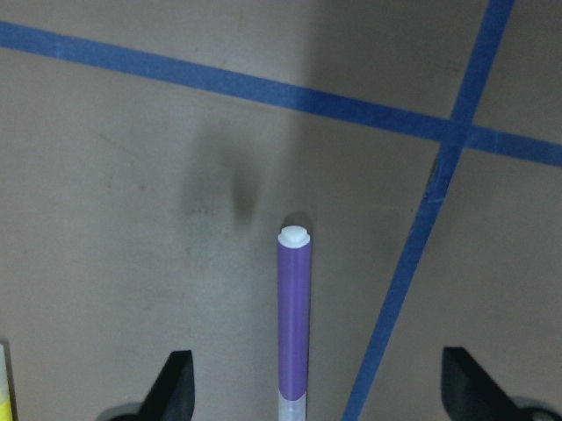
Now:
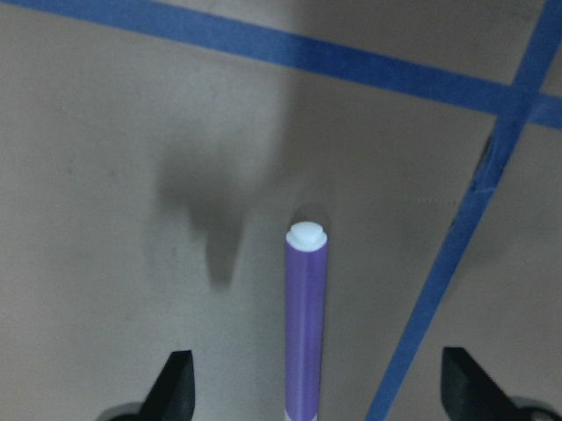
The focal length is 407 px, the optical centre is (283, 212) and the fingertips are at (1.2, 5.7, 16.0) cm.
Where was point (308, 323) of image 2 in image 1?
[296, 309]
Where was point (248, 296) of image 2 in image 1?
[247, 288]
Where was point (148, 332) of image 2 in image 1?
[164, 320]
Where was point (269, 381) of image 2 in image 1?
[265, 364]
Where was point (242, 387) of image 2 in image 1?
[242, 370]
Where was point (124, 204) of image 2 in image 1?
[150, 212]
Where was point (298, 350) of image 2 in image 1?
[288, 334]
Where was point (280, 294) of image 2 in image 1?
[274, 286]
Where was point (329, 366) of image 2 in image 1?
[316, 350]
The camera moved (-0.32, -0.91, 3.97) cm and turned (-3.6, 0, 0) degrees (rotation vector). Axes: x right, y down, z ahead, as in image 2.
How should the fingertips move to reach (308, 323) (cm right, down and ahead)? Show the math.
Match in image 1: (296, 309)
Lens distortion: small
With the camera's turn undone = (296, 309) rotated by (3.6, 0, 0) degrees = (296, 282)
Disparity in y = 282 - 323 = -41 px
Pixels from centre = 282 - 212 = 70 px
Depth = (focal length · move down - pixels from centre · move ahead) / disparity = (407 · (-0.91) - 70 · 3.97) / (-41) = (-370.37 - 277.9) / (-41) = -648.27 / (-41) = 15.8 cm
Right of the camera = (x - centre x) · depth / focal length = (308 - 283) · 15.8 / 407 = 1.0 cm
Down from the camera = (y - centre y) · depth / focal length = (323 - 212) · 15.8 / 407 = 4.3 cm
Offset = (right, down, depth) - fingertips = (1.0, 4.3, 15.8) - (1.2, 5.7, 16.0) = (-0.2, -1.4, -0.2) cm
Between the fingers? maybe
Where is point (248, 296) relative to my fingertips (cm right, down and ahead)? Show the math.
Match in image 1: (247, 288)
Lens distortion: small
With the camera's turn undone = (247, 288) rotated by (3.6, 0, 0) degrees = (247, 262)
Disparity in y = 262 - 296 = -34 px
Pixels from centre = 262 - 212 = 50 px
Depth = (focal length · move down - pixels from centre · move ahead) / disparity = (407 · (-0.91) - 50 · 3.97) / (-34) = (-370.37 - 198.5) / (-34) = -568.87 / (-34) = 16.7 cm
Right of the camera = (x - centre x) · depth / focal length = (248 - 283) · 16.7 / 407 = -1.4 cm
Down from the camera = (y - centre y) · depth / focal length = (296 - 212) · 16.7 / 407 = 3.4 cm
Offset = (right, down, depth) - fingertips = (-1.4, 3.4, 16.7) - (1.2, 5.7, 16.0) = (-2.6, -2.3, 0.7) cm
Between the fingers? no
